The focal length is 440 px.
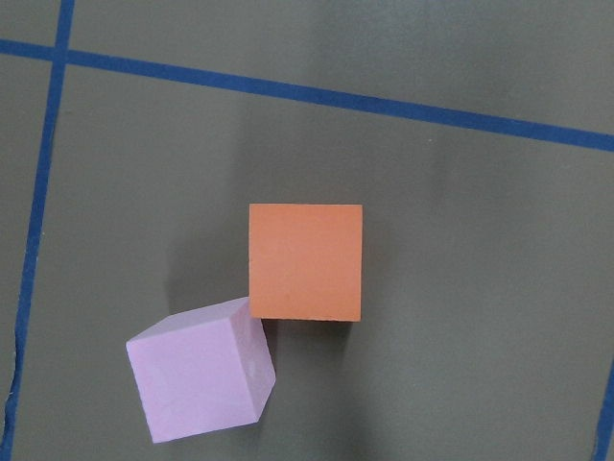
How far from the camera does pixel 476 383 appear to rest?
0.952 ft

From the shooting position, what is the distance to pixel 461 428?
0.961 feet

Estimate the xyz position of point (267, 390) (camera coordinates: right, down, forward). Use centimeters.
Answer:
(-2.5, 10.0, 27.4)

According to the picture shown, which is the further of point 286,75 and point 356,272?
point 286,75

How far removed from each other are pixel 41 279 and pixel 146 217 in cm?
9.2

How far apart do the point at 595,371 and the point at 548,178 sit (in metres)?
0.13

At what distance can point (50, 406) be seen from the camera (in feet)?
1.06

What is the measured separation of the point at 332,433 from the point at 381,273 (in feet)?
0.38

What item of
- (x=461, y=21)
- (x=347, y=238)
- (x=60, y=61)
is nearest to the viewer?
(x=347, y=238)

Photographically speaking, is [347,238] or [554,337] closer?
[347,238]

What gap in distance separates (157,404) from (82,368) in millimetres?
104

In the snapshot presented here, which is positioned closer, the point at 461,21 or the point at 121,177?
the point at 461,21

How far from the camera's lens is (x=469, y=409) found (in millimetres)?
292

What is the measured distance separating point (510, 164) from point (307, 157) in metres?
0.13

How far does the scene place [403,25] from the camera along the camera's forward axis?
281 mm

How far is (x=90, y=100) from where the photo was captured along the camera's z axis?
0.30m

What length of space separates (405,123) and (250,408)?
195 millimetres

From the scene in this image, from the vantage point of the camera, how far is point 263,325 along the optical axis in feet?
0.99

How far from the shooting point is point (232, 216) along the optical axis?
30.0 cm

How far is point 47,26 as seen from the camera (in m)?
0.31

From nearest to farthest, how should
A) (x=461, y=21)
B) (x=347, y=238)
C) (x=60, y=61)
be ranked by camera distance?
(x=347, y=238), (x=461, y=21), (x=60, y=61)

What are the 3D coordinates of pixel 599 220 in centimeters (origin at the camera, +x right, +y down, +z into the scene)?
(18.3, -0.5, 27.6)

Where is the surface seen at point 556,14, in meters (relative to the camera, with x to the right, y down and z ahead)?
(0.154, -0.132, 0.271)
